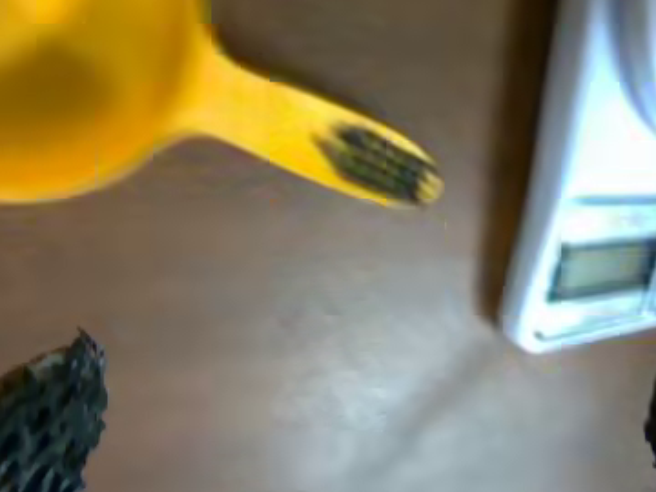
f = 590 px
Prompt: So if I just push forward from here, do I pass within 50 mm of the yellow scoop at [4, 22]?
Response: No.

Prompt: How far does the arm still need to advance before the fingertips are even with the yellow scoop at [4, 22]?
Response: 54 mm.

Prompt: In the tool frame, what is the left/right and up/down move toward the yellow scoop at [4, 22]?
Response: 79 mm to the left, then 47 mm up.

